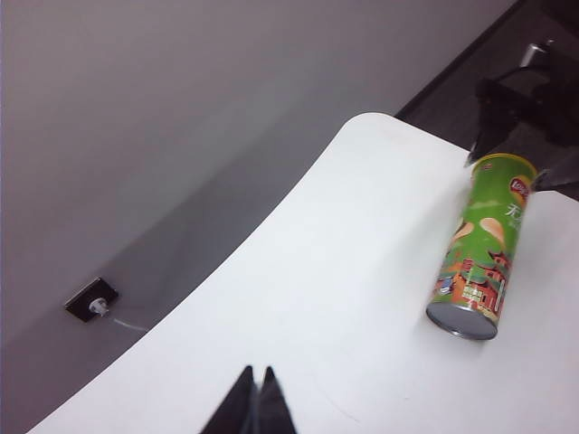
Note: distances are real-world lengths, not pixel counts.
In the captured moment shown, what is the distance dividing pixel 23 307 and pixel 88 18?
52.8cm

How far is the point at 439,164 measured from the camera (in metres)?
0.577

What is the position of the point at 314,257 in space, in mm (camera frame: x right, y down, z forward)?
(22, 49, 514)

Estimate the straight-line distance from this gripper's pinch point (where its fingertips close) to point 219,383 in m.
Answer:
0.379

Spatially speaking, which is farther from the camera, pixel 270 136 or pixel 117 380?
pixel 270 136

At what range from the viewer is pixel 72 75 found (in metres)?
0.618

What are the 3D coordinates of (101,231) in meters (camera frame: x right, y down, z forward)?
(-0.382, 0.025, 0.808)

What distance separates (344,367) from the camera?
43.4 centimetres

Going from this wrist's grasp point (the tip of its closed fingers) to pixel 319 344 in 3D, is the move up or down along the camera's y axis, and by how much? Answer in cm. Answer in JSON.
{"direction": "down", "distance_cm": 10.1}

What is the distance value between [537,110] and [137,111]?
2.038ft

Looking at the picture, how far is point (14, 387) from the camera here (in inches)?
33.27

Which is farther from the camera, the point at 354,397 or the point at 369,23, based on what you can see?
the point at 369,23

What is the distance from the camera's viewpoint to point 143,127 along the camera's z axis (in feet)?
2.478

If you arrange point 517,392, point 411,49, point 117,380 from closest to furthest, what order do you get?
point 517,392 < point 117,380 < point 411,49

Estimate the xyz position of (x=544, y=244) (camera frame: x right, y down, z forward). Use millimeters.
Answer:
(292, 31, 489)

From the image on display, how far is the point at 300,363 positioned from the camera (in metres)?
0.442

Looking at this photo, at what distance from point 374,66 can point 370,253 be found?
91.2 centimetres

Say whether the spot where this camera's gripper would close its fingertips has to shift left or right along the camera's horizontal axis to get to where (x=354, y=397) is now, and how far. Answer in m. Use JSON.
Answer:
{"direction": "right", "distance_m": 0.067}

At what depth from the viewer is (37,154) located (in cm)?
64.0

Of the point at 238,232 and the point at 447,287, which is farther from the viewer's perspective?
the point at 238,232

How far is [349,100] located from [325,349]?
0.944 metres

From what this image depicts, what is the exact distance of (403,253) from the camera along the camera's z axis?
1.652 ft

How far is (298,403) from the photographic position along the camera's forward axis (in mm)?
419

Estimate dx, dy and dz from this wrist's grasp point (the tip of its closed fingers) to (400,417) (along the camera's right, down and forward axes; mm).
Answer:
(110, 156, 307)

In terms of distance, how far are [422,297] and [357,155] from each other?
23.4 cm

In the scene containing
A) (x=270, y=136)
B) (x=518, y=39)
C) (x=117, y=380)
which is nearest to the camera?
(x=117, y=380)

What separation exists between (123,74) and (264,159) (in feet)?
1.480
